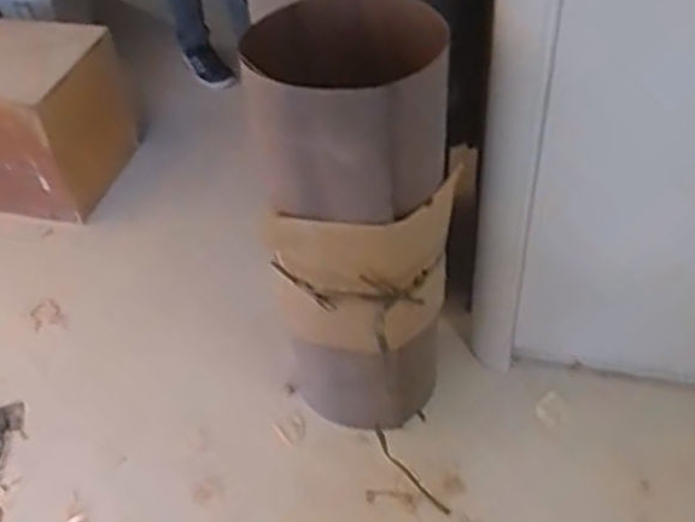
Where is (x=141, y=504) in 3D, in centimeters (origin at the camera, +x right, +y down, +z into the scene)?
(-42.0, 49.6, 159.3)

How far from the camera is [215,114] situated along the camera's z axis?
2.661 m

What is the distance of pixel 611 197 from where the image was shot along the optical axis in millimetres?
1480

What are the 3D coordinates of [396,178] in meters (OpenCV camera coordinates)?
(0.075, -0.127, 1.221)

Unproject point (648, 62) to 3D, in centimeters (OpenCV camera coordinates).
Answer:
(49.3, -32.5, 131.1)

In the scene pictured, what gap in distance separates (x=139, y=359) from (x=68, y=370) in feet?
0.653

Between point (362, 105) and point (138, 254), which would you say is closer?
point (362, 105)

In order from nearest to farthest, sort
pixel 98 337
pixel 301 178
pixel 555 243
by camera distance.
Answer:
pixel 301 178, pixel 555 243, pixel 98 337

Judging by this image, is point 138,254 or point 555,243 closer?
point 555,243

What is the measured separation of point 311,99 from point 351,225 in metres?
0.227

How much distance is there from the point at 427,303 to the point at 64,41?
1.290 metres

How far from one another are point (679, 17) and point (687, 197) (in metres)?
0.324

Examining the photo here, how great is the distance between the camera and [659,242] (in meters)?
1.487

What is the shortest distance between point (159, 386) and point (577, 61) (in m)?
1.154

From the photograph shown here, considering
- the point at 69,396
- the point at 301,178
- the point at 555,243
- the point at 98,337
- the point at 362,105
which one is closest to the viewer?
the point at 362,105

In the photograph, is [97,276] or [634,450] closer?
[634,450]

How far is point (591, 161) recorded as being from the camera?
57.15 inches

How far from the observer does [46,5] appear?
8.448 ft

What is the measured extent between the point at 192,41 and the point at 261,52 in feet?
4.900

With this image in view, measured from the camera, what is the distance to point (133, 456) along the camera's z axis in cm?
169.2

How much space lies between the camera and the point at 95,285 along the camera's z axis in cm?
211.9

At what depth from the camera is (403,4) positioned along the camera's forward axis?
49.24 inches

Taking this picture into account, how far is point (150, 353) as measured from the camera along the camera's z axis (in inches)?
76.65
